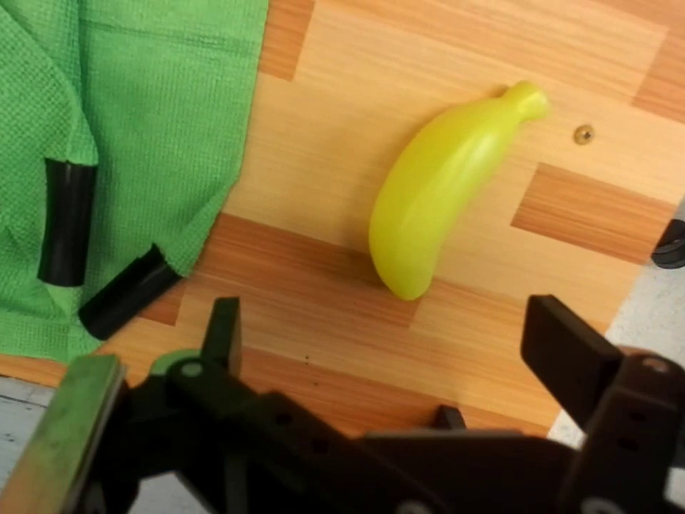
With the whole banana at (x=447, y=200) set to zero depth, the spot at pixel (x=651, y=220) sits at 43 millimetres.
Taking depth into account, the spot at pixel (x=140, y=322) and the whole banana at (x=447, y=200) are 146 millimetres apart.
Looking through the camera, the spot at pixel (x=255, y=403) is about 93 millimetres away.
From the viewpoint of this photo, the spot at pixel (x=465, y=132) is 192 millimetres away.
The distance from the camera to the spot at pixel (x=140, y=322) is 236 millimetres.
